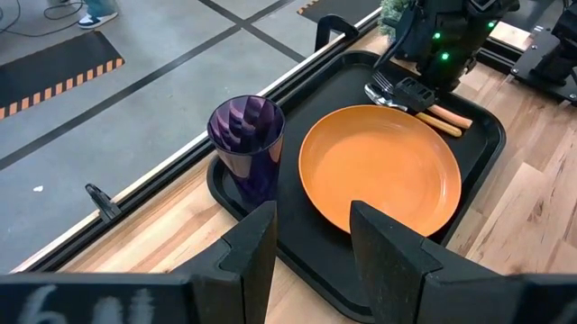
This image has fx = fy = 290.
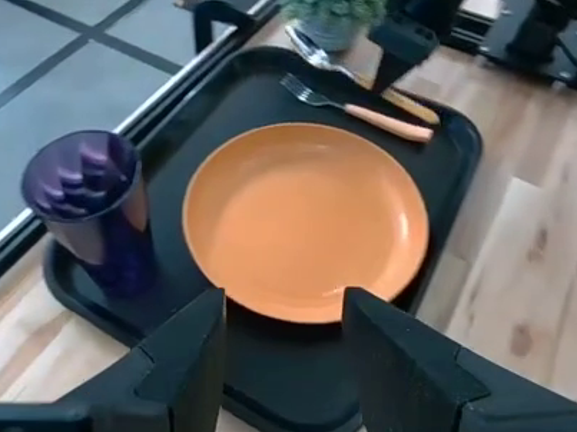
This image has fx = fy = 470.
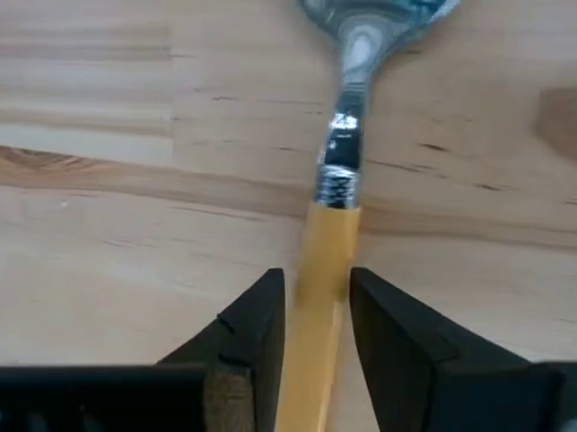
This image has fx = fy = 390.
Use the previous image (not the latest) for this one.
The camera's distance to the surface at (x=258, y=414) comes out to 0.392 meters.
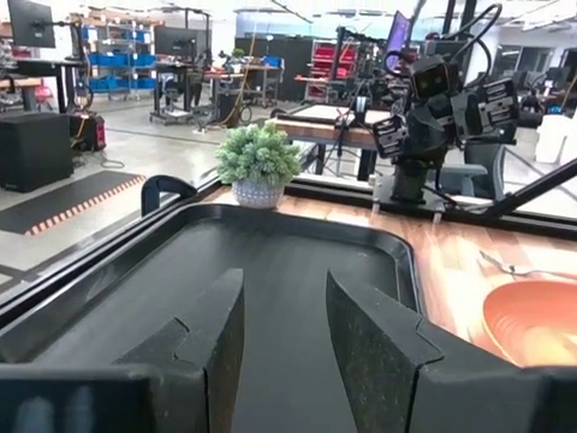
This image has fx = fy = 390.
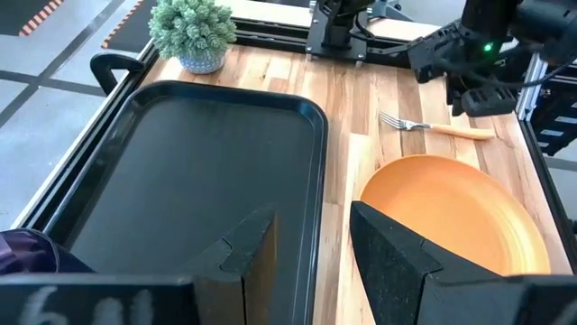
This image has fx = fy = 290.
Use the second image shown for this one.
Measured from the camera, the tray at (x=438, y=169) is 0.583 meters away.
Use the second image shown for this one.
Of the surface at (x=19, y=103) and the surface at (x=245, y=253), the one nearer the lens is the surface at (x=245, y=253).
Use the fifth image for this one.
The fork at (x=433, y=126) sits 0.538 meters from the camera.
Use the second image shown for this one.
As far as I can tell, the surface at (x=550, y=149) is 0.619 meters from the camera.
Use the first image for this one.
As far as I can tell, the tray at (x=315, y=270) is 0.409 meters from the camera.
